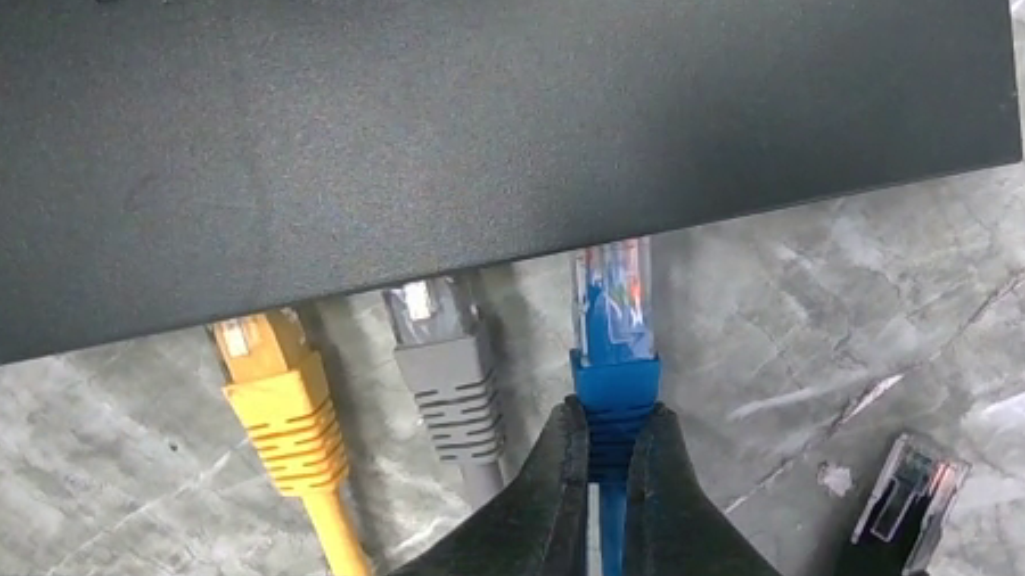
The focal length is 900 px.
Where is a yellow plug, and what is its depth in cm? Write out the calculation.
Pixel: (279, 397)
Edge pixels: (261, 461), (343, 439)
Apparent span = √((343 − 261)² + (461 − 439)²) = 85 px
True span ≈ 1.3 cm
Distance = focal length × true span / apparent span = 900 × 1.3 / 85 = 13.8 cm
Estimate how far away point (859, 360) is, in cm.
15.2
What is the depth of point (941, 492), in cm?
15.3
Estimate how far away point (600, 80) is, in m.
0.115
